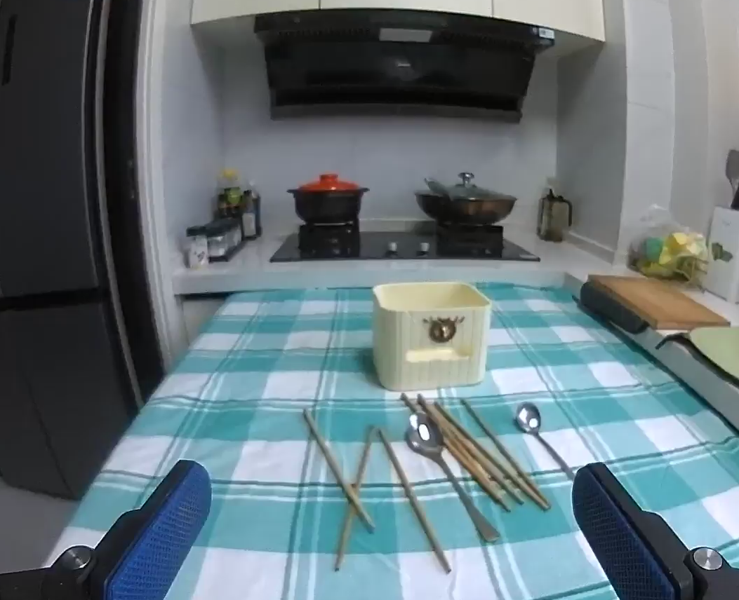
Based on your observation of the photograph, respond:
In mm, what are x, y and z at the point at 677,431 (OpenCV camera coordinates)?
(421, 170, 464)

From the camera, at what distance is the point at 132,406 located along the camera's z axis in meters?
1.06

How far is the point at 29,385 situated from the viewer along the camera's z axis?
1.03 m

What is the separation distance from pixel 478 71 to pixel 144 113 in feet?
3.30

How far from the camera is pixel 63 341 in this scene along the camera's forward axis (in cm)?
99.5

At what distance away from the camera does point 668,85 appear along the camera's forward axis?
3.148ft

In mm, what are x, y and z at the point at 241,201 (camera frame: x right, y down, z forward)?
(-432, -339, 1406)

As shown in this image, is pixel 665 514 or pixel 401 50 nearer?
pixel 665 514

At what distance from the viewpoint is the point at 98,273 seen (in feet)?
3.12

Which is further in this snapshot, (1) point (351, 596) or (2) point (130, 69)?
(2) point (130, 69)

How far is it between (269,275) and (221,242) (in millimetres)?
220

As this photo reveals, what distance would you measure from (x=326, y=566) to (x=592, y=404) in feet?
1.43

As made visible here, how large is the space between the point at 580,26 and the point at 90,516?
1566mm

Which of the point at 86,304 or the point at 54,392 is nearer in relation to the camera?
the point at 86,304

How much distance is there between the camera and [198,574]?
11.61 inches

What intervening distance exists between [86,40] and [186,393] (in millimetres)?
925

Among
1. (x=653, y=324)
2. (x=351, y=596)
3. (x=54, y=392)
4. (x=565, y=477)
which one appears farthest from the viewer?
(x=54, y=392)

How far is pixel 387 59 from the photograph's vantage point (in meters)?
1.23

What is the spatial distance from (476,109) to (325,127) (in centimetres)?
53.1

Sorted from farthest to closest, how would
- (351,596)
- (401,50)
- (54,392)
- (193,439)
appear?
(401,50) → (54,392) → (193,439) → (351,596)

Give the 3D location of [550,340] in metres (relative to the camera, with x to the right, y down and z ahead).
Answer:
(0.342, 0.072, 0.768)

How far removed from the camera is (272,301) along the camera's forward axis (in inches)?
38.82

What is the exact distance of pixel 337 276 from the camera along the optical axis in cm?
104.5
